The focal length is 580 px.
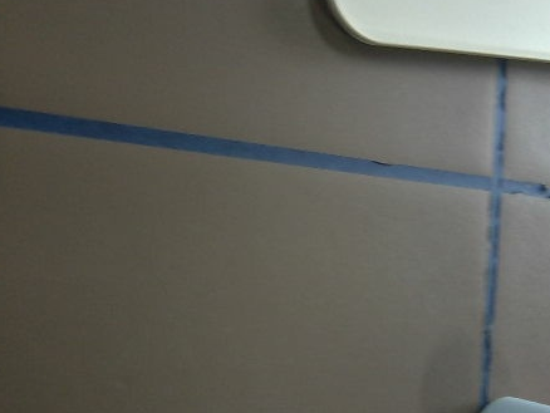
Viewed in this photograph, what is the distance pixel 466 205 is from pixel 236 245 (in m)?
0.17

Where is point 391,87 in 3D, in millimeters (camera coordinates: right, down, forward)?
(76, -78, 385)

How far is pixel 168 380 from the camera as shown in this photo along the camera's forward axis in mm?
330

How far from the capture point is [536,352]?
1.456 ft

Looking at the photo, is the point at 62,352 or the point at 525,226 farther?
the point at 525,226

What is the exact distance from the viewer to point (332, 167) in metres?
0.37

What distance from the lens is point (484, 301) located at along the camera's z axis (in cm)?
42.1

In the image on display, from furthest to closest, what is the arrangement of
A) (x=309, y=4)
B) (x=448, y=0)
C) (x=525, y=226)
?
(x=525, y=226)
(x=448, y=0)
(x=309, y=4)

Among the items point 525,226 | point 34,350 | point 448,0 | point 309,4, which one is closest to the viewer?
point 34,350

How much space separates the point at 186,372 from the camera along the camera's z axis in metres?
0.33

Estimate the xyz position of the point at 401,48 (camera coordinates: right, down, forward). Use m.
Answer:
(0.083, -0.105, 0.387)

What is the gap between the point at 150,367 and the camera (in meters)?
0.33

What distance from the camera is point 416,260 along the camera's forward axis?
39.7 cm

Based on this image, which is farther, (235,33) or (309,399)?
(309,399)

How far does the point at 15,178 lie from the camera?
29.5 cm

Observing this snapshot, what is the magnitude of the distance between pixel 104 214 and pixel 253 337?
0.375ft

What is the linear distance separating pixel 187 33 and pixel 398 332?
0.766 feet

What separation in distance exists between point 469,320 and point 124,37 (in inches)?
11.68

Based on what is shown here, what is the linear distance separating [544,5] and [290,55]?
0.21 m

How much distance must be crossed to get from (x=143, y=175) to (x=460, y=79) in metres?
0.23

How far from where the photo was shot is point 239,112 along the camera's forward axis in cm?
34.3

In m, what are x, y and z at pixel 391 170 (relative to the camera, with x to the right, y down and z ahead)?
(0.077, -0.024, 0.387)

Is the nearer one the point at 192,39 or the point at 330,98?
the point at 192,39
